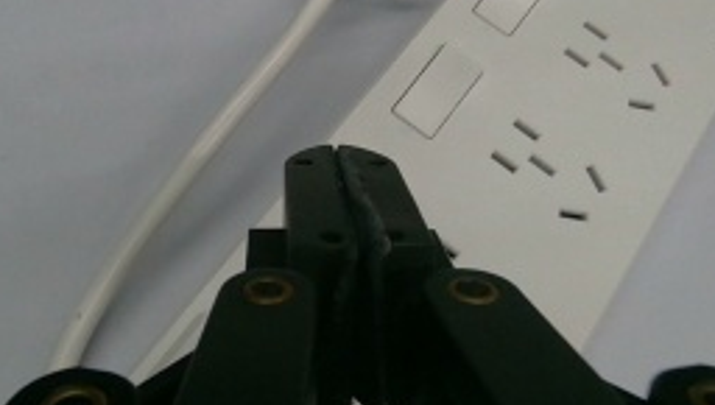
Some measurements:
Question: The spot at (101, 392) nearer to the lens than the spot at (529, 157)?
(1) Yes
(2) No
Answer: (1)

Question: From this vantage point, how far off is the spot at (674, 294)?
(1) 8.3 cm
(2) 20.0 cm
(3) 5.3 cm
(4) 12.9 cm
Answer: (2)

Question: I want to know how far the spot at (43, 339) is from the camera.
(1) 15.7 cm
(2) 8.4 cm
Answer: (1)

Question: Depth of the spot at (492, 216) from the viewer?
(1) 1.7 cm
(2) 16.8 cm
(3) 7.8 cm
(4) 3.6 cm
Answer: (2)

